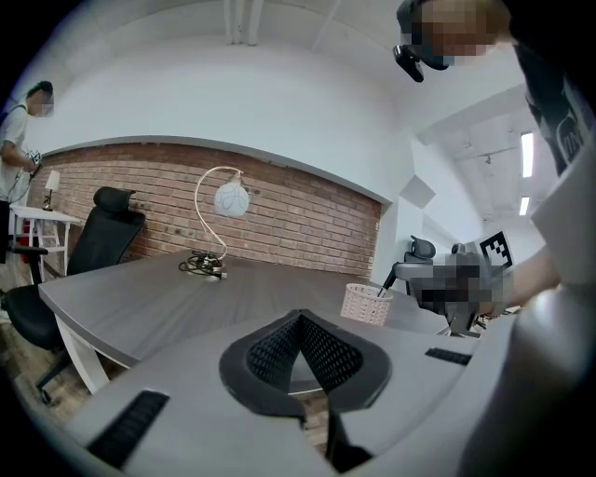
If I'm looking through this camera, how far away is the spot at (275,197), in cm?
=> 92.6 centimeters.
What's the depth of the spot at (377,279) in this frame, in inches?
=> 42.4 inches.
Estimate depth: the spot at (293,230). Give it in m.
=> 0.964 meters.
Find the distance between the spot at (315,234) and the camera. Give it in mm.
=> 1011 millimeters.
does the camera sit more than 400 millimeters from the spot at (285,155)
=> Yes.
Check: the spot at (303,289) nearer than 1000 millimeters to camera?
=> Yes.
